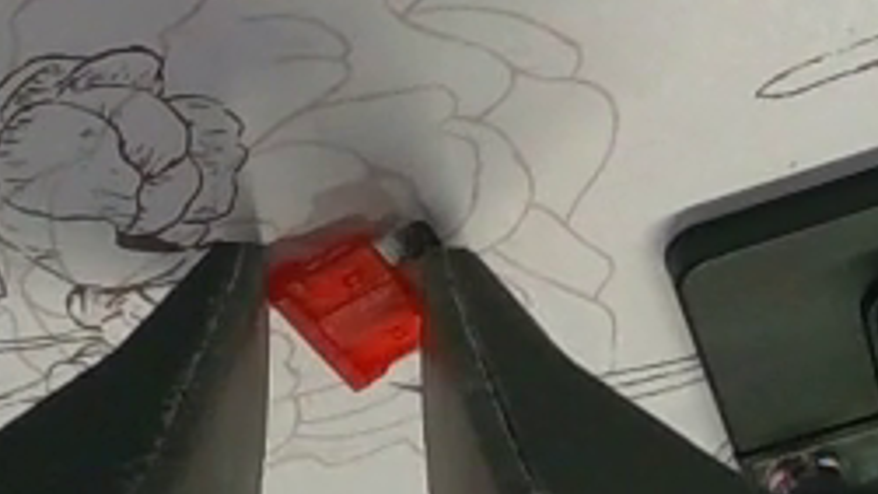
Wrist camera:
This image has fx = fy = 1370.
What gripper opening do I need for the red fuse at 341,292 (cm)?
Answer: 1.7 cm
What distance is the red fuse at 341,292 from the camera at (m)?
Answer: 0.151 m
